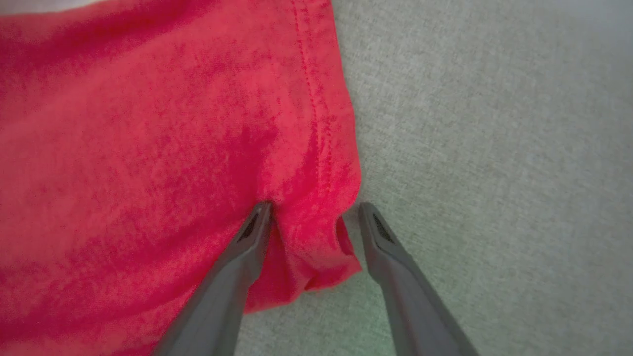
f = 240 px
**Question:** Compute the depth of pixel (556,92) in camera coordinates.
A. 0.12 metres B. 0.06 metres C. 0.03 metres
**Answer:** A.

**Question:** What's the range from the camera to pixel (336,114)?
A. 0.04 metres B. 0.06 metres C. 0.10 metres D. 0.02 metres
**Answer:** C.

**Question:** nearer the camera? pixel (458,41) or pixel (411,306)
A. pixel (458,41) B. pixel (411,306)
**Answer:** B.

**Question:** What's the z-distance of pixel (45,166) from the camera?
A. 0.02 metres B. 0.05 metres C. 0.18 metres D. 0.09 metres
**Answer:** D.

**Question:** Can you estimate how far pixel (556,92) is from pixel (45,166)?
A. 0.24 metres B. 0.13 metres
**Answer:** A.

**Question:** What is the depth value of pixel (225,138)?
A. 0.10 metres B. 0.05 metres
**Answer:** A.

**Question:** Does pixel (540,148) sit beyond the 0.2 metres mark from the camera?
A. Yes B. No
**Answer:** B.

